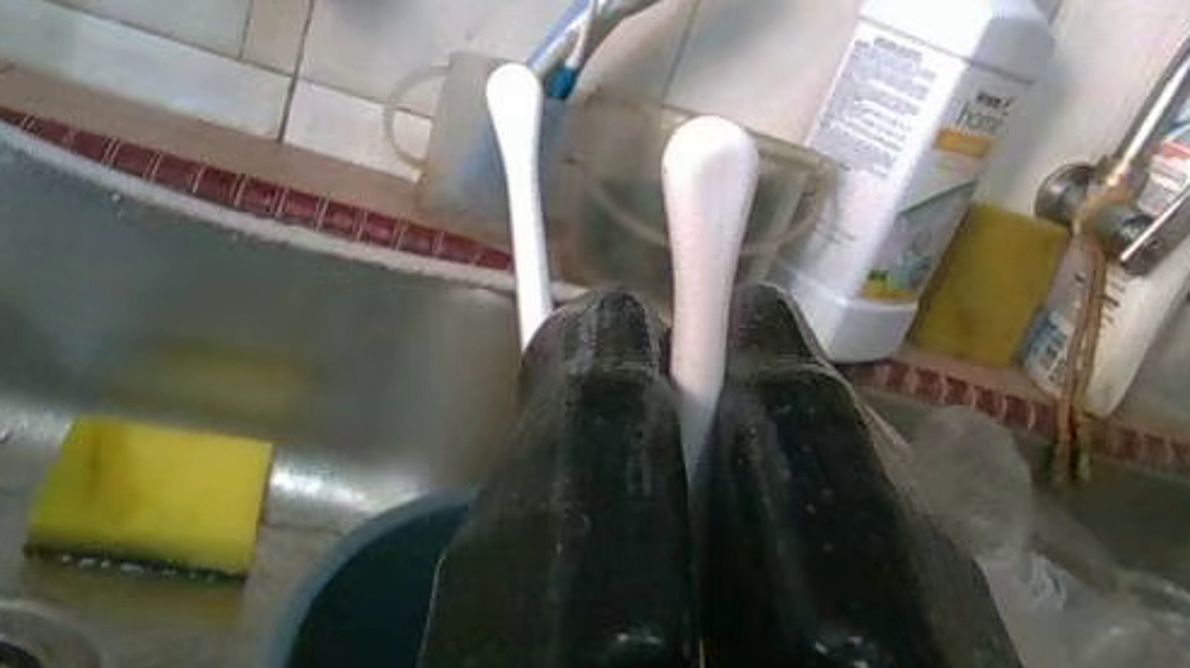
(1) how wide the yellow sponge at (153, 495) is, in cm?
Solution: The width across the yellow sponge at (153, 495) works out to 9.4 cm.
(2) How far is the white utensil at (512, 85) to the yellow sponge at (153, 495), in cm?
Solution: From the white utensil at (512, 85) to the yellow sponge at (153, 495) it is 38.8 cm.
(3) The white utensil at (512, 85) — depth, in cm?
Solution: The white utensil at (512, 85) appears at a camera distance of 12.9 cm.
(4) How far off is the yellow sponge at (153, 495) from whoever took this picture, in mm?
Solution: Seen from the camera, the yellow sponge at (153, 495) lies at a depth of 444 mm.
